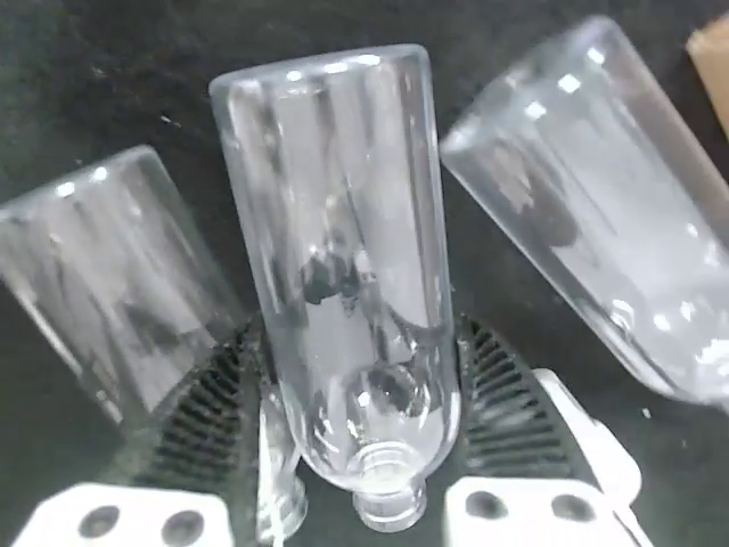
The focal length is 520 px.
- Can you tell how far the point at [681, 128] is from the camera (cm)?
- 13.0 cm
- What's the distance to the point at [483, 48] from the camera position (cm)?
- 12.8 cm
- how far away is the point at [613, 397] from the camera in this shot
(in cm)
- 16.1 cm
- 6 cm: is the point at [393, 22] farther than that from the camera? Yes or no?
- yes
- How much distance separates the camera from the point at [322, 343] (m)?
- 0.133 m
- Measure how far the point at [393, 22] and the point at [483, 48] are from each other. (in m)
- 0.023 m
